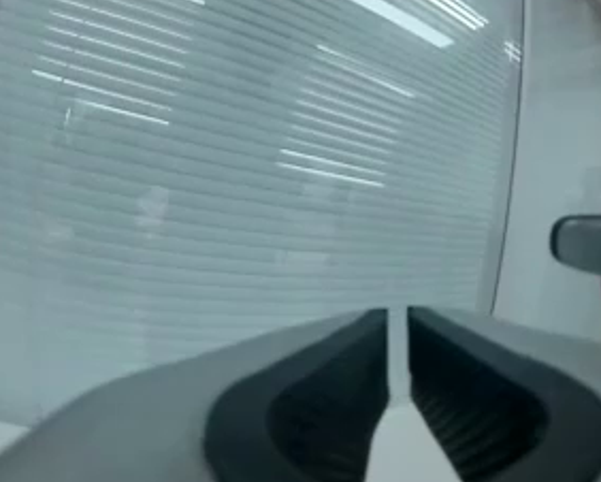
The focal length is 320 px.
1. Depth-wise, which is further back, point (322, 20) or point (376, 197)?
It would be point (376, 197).
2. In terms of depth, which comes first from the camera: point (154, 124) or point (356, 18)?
point (154, 124)
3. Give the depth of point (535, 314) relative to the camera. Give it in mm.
Approximately 1007 mm.
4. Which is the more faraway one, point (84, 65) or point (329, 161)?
Point (329, 161) is further away.
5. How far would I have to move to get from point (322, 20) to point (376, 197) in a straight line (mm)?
Around 364 mm.
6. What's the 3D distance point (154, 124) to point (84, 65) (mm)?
About 134 mm apart.
